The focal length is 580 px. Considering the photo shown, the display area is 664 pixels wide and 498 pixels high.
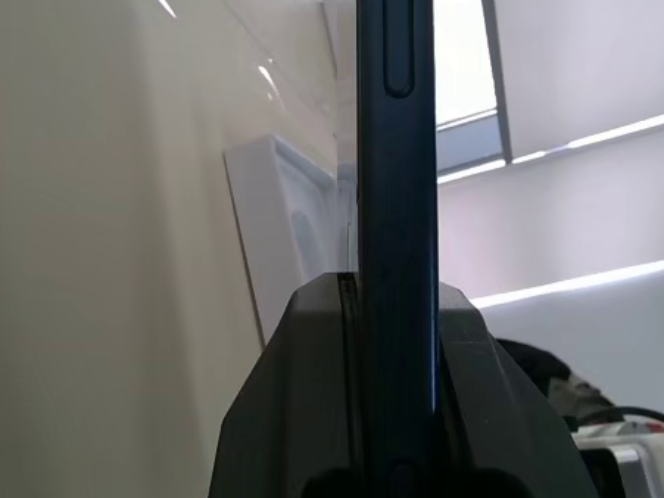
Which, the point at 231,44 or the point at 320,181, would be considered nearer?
the point at 231,44

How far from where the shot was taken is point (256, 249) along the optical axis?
0.24m

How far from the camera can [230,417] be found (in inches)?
2.65

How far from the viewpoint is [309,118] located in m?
0.38

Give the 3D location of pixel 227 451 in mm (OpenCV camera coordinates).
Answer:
(-11, 22, 63)

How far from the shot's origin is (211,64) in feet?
0.80

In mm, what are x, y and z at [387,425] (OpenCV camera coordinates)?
(6, 19, 63)

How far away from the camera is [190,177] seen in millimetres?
205

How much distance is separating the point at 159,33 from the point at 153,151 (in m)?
0.05

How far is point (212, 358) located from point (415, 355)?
13.8 cm

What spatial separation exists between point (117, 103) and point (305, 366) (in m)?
0.13

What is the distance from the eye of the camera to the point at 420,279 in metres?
0.06

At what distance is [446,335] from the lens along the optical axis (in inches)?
2.98

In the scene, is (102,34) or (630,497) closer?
(102,34)

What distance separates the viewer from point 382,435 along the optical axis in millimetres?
62

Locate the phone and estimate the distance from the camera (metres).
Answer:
(396, 62), 0.067 metres

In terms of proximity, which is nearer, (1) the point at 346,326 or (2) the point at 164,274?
(1) the point at 346,326

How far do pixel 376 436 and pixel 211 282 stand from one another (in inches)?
5.79
